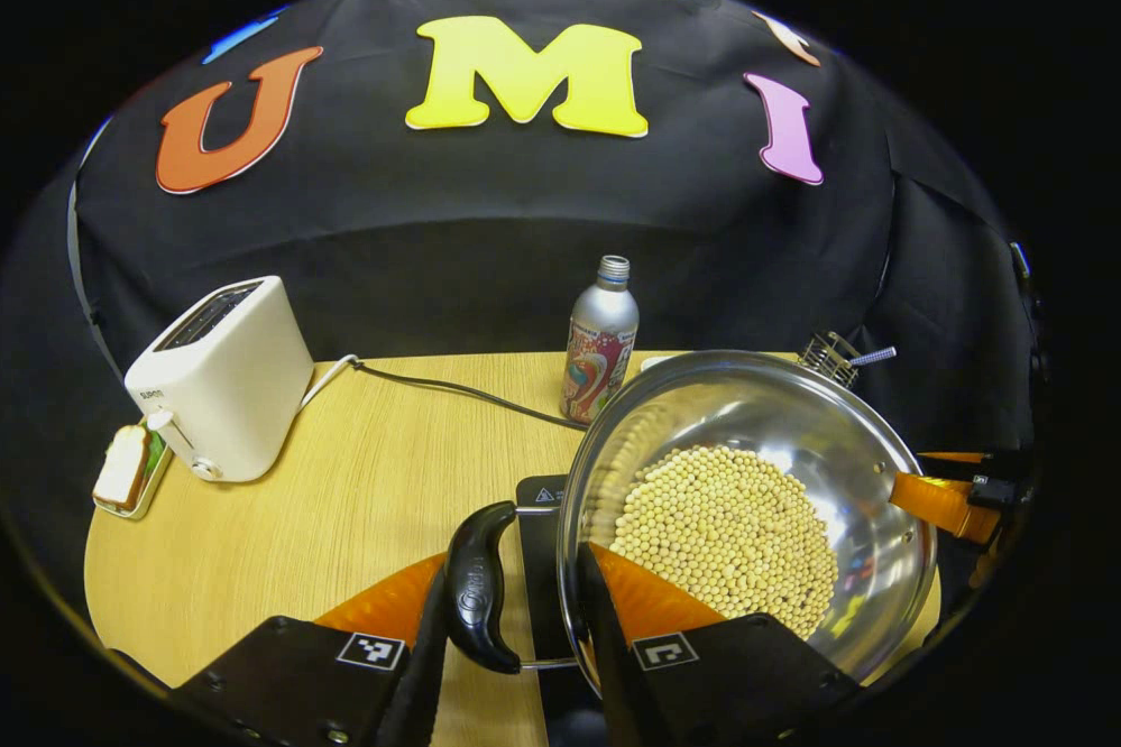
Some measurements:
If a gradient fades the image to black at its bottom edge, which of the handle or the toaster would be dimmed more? The handle.
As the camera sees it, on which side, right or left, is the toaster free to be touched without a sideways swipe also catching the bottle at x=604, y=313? Left.
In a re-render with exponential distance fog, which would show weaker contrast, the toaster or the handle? The toaster.
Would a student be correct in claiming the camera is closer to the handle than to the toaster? Yes.
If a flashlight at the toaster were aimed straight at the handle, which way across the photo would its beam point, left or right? Right.
